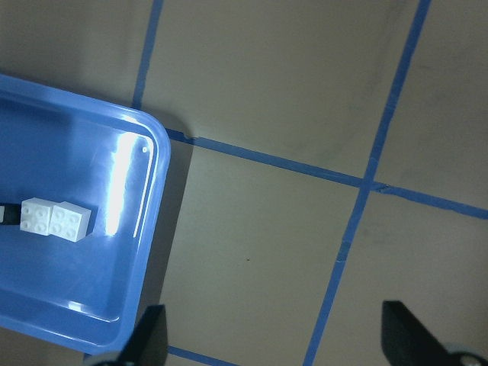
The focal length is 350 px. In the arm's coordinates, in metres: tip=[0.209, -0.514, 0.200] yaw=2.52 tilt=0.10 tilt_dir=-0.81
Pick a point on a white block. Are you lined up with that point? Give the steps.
White block: pixel (70, 219)
Spot straight below the gripper: (278, 220)
Error right in the picture: about -0.212 m
Error up in the picture: about 0.006 m
Picture right, in the arm's axes = (cos(yaw), sin(yaw)) = (cos(2.52), sin(2.52)) = (-0.813, 0.582)
Picture up, in the arm's axes = (-sin(yaw), cos(yaw)) = (-0.582, -0.813)
Move = error right * picture right + error up * picture up = -0.212 * (-0.813, 0.582) + 0.006 * (-0.582, -0.813) = (0.169, -0.128) m
New position = tip + move = (0.209, -0.514) + (0.169, -0.128) = (0.378, -0.642) m
Length of the move = sqrt(0.169^2 + (-0.128)^2) = 0.212 m
Lined up (within 0.02 m)? 0.212 >= 0.02, so no
